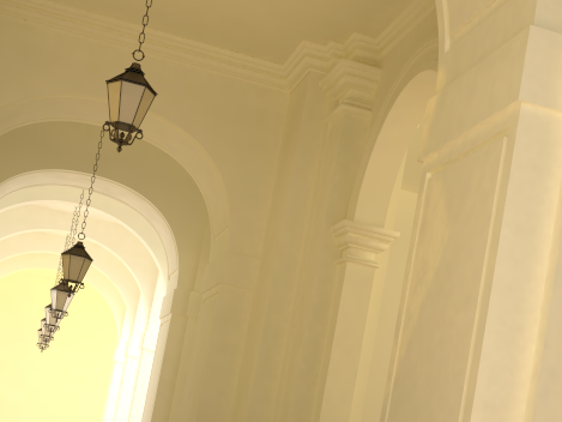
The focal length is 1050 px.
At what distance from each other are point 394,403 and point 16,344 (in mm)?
34163

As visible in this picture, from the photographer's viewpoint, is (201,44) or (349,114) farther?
(201,44)

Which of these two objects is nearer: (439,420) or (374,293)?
(439,420)

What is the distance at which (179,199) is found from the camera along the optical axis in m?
18.5

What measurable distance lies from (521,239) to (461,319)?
56 cm

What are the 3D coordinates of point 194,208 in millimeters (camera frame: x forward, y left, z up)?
(18580, 1507, 32)

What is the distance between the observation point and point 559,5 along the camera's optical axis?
5.92 meters

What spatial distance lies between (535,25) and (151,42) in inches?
350

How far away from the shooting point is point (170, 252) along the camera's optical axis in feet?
62.6

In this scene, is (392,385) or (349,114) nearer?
(392,385)

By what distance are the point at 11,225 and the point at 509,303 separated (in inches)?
889

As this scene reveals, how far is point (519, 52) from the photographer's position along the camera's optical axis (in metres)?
5.87

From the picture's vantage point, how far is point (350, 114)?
42.0ft

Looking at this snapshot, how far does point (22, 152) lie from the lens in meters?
18.0

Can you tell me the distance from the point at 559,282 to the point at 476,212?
27.3 inches

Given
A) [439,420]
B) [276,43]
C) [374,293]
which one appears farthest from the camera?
[276,43]

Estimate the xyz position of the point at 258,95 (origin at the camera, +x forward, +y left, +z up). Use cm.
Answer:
(1445, 30, 153)

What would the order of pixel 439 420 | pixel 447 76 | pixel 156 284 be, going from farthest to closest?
pixel 156 284, pixel 447 76, pixel 439 420

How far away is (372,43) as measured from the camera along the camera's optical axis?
1298 cm

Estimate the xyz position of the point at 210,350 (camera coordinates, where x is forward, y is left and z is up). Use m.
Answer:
(13.65, 0.92, -1.83)

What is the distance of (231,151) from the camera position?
1421cm

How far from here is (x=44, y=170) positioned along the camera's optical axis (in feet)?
59.6

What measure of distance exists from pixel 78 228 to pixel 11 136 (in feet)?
30.3
